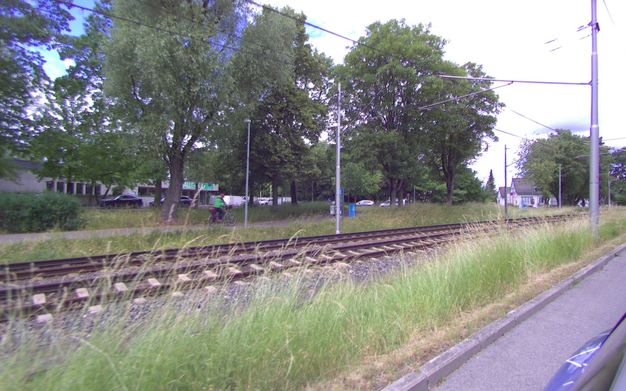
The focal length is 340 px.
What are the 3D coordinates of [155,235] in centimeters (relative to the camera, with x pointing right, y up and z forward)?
(-702, -170, 1484)

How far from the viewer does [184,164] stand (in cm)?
1997

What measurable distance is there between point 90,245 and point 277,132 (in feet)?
51.6

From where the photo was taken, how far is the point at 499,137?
121 feet

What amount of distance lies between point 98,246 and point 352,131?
19.1 m

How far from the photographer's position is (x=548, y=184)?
5220 centimetres

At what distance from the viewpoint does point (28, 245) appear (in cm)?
1162

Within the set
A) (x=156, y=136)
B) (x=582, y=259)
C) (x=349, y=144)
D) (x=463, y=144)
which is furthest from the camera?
(x=463, y=144)

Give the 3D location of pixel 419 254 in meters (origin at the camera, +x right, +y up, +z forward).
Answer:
(3.41, -1.84, 10.90)

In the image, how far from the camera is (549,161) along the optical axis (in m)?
48.8

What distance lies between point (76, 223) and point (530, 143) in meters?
56.2

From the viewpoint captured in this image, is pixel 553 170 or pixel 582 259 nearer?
pixel 582 259

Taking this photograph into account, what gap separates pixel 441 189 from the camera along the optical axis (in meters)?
60.2

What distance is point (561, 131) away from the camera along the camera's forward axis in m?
50.1

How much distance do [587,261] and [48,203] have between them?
20466 millimetres

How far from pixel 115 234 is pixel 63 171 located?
89.6ft

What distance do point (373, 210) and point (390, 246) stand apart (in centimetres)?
1555

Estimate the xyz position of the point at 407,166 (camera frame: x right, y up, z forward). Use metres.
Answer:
(8.12, 2.35, 29.01)

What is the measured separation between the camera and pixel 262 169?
27634 millimetres

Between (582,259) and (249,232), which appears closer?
(582,259)

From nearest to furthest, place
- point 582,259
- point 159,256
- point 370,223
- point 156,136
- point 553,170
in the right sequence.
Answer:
1. point 582,259
2. point 159,256
3. point 156,136
4. point 370,223
5. point 553,170

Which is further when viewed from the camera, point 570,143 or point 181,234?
point 570,143

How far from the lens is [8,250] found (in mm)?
10120
